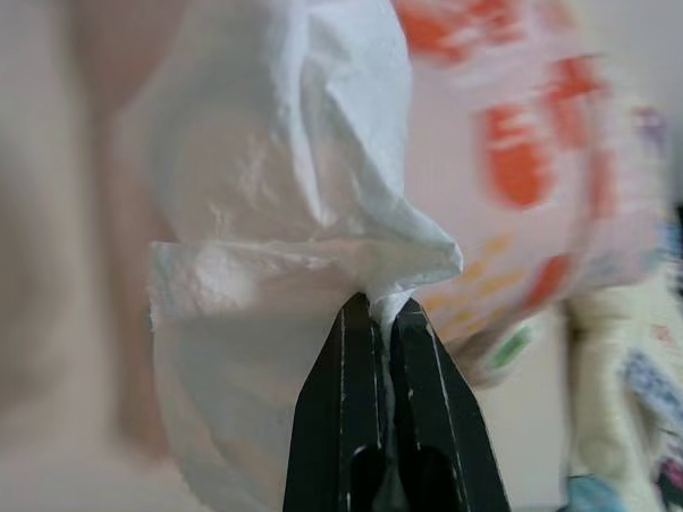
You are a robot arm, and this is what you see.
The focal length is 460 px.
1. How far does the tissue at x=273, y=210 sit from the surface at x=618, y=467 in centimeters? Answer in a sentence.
A string stretched from the surface at x=618, y=467 to the tissue at x=273, y=210 would measure 52.6 centimeters.
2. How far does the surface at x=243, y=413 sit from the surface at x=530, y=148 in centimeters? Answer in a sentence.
A string stretched from the surface at x=530, y=148 to the surface at x=243, y=413 would measure 24.1 centimeters.
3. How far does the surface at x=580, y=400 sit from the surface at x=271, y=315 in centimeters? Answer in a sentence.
A string stretched from the surface at x=271, y=315 to the surface at x=580, y=400 would measure 46.4 centimeters.
